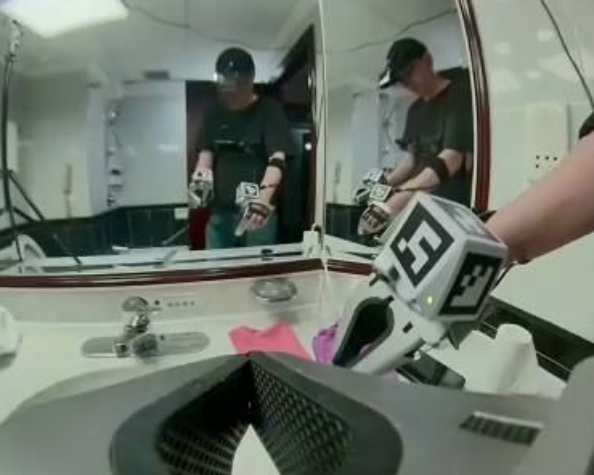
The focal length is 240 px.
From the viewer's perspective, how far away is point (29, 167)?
43.39 inches

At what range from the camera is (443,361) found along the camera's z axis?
1.441 feet

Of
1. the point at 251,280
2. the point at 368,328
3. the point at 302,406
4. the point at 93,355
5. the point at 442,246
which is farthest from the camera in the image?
the point at 251,280

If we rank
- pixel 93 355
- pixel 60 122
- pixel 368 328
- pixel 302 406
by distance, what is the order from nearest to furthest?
pixel 302 406
pixel 368 328
pixel 93 355
pixel 60 122

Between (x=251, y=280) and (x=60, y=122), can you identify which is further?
(x=60, y=122)

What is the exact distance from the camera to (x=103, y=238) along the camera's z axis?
168.6 centimetres

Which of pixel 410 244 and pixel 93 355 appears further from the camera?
pixel 93 355

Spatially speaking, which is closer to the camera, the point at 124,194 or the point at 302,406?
the point at 302,406

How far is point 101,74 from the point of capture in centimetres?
132.7

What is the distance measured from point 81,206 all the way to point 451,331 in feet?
7.113

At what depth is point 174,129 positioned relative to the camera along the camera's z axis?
6.824 ft

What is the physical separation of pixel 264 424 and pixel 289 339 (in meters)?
0.412

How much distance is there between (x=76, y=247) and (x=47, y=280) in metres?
1.587

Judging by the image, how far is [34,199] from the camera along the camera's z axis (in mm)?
1173

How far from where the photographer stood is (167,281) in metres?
0.489

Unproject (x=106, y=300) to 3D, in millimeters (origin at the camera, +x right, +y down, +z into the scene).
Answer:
(-428, 153, 440)

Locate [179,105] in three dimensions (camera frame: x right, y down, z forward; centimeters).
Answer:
(-113.5, -134.0, 202.9)

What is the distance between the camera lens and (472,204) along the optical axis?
517 millimetres

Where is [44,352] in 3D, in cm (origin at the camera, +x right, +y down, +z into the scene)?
(-50.3, 25.0, 30.5)

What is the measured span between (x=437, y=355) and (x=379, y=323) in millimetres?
306

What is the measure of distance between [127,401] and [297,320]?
0.551m

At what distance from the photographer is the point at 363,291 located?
27.3 cm

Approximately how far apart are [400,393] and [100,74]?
244.4 cm
